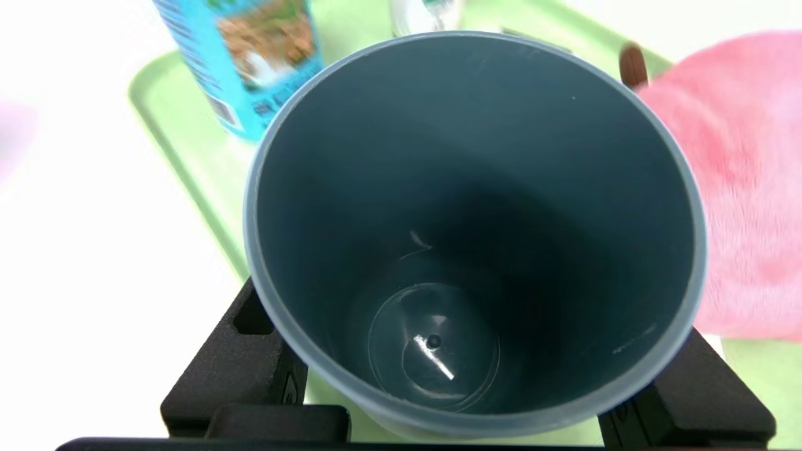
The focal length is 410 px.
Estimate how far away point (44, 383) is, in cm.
17.4
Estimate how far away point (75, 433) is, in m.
0.163
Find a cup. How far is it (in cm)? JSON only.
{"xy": [476, 220], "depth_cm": 14.3}
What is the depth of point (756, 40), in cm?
13.8
